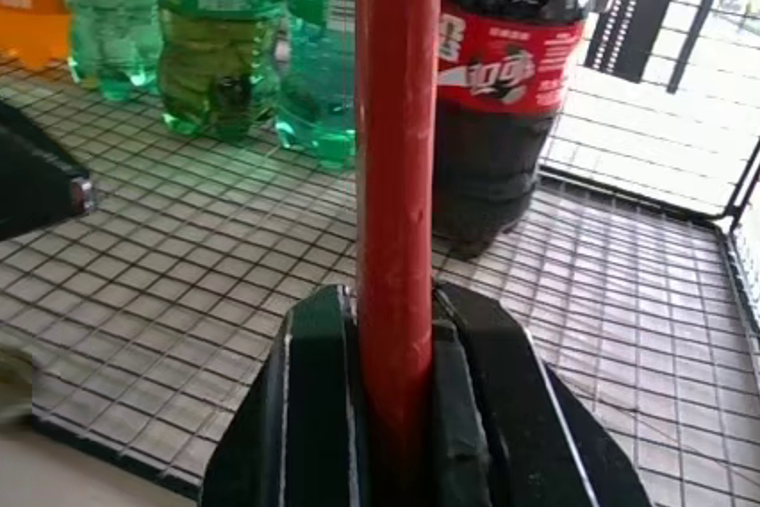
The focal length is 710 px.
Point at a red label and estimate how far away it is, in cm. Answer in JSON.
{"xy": [502, 66], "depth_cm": 23.9}
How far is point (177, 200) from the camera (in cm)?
29.7
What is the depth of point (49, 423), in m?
0.189
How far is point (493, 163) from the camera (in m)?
0.259
